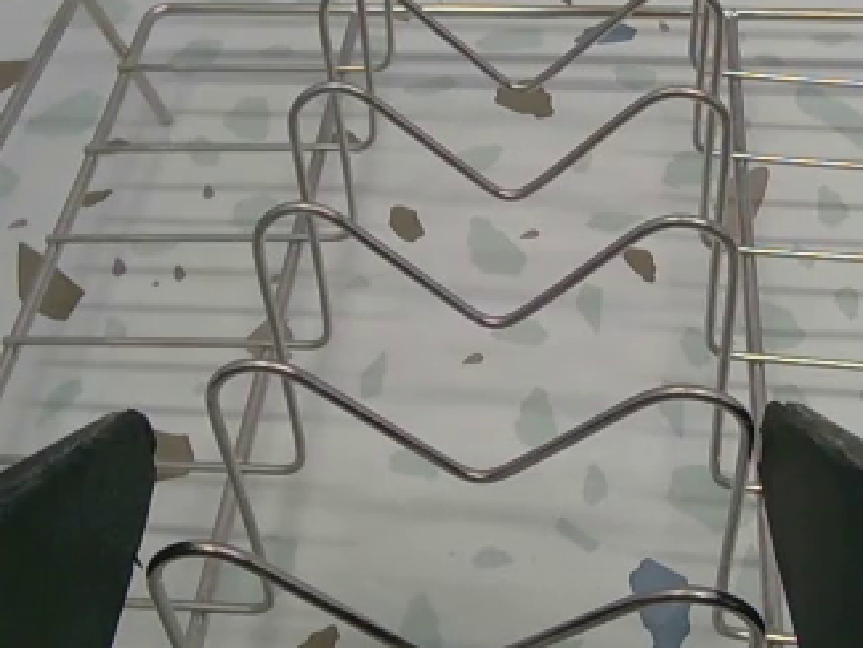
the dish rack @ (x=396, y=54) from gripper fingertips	0.21 metres
